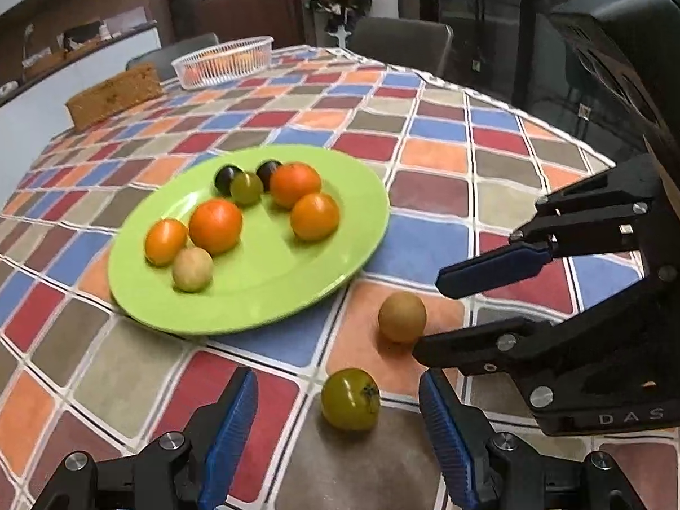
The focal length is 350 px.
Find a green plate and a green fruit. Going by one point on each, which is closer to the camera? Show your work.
Green plate: at (272, 276), depth ≈ 22.0 cm
Green fruit: at (349, 395), depth ≈ 14.1 cm
Depths: 14.1 < 22.0
Closer to the camera: green fruit
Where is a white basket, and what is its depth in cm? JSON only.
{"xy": [237, 59], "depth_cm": 62.0}
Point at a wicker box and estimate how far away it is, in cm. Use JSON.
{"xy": [137, 84], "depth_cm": 65.2}
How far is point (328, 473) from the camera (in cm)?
14.0
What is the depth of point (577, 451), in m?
0.13
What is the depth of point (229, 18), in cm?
166.8
